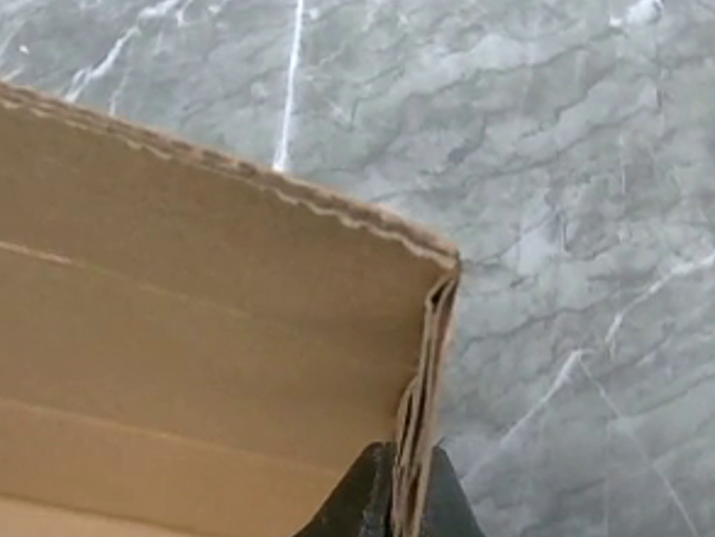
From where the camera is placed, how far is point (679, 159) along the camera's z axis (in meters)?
0.256

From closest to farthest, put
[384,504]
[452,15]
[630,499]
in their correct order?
[384,504]
[630,499]
[452,15]

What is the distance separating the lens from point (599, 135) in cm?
25.8

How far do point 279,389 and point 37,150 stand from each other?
59 millimetres

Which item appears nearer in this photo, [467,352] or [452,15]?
[467,352]

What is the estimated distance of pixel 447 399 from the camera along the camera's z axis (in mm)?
240

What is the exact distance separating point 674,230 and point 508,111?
0.055 m

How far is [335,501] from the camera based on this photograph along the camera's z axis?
0.116 meters

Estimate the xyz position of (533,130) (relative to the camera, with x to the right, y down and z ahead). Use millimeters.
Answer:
(47, -37, 259)

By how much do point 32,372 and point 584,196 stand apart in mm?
147

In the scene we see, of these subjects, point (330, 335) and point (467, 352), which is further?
point (467, 352)

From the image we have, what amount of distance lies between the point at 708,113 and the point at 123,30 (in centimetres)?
16.0

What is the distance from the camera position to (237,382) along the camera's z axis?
0.161 meters

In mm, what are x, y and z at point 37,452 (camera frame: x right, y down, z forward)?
(-66, 39, 203)

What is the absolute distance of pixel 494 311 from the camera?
24.6 centimetres

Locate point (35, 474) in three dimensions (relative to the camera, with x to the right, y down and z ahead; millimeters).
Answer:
(-70, 46, 214)

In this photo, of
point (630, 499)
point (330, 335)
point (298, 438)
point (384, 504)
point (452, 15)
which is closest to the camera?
point (384, 504)

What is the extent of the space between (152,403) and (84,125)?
72 millimetres

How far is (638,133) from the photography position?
25.8 centimetres

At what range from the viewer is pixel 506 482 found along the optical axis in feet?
0.766

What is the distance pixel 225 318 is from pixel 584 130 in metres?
0.146

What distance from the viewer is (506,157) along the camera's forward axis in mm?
257

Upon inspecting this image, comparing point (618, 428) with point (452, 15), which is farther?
point (452, 15)
